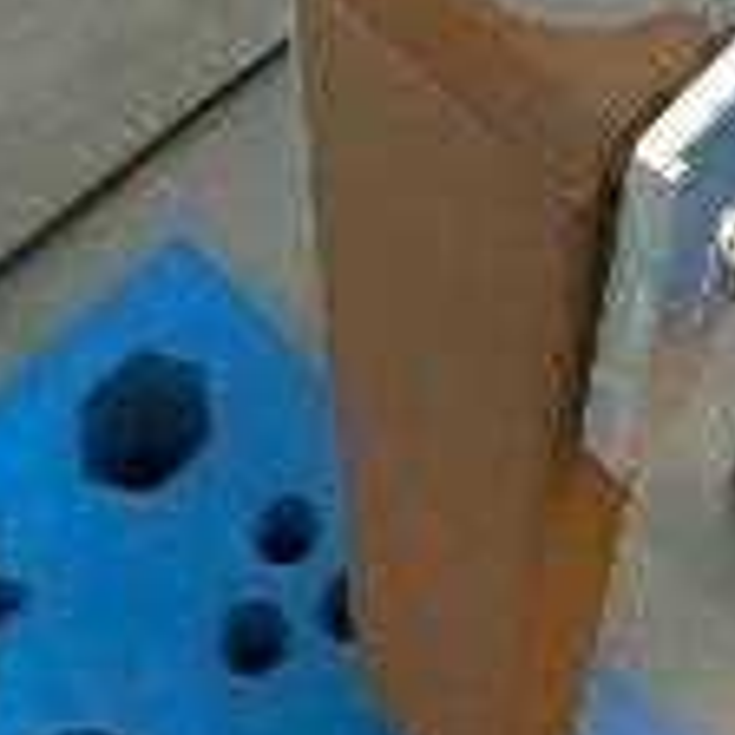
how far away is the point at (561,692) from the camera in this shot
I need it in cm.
about 19.5 cm

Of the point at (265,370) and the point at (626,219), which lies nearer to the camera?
the point at (626,219)

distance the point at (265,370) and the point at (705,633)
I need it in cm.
about 15.2 cm

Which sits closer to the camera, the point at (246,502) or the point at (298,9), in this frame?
the point at (298,9)

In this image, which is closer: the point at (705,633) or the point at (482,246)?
the point at (482,246)

